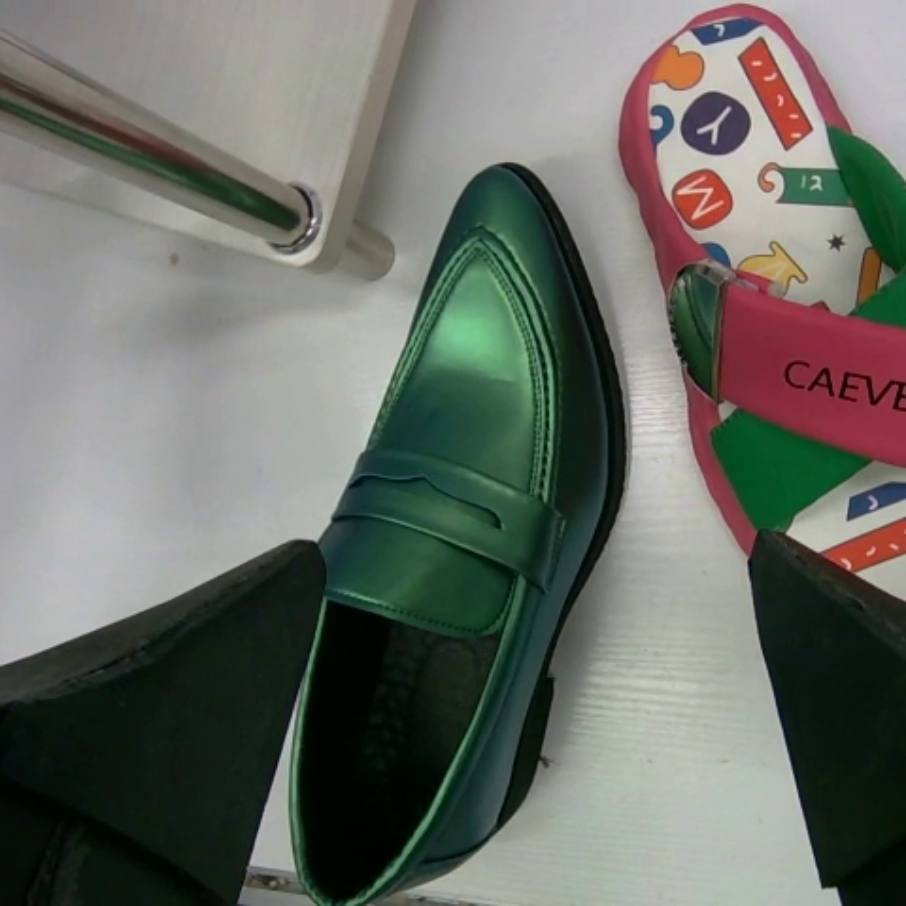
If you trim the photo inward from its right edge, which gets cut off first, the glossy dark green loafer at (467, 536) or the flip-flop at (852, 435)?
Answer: The flip-flop
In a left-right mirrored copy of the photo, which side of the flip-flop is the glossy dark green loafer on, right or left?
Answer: Right
